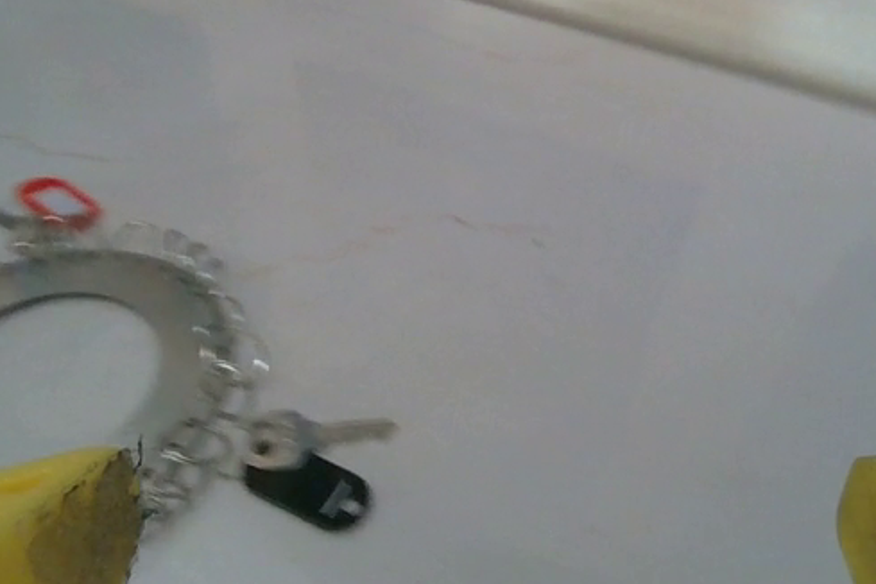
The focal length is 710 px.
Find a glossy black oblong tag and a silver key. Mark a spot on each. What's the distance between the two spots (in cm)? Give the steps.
Glossy black oblong tag: pixel (330, 497), depth ~ 23.9 cm
Silver key: pixel (282, 438), depth ~ 25.6 cm
Difference in the image plane ~ 2.6 cm
Depth difference = 25.6 - 23.9 = 1.7 cm
Total distance = sqrt(difference in the image plane**2 + depth difference**2) = sqrt(2.6**2 + 1.7**2) = 3.1 cm
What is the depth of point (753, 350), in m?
0.30
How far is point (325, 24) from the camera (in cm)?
49.6
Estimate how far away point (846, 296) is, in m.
0.33
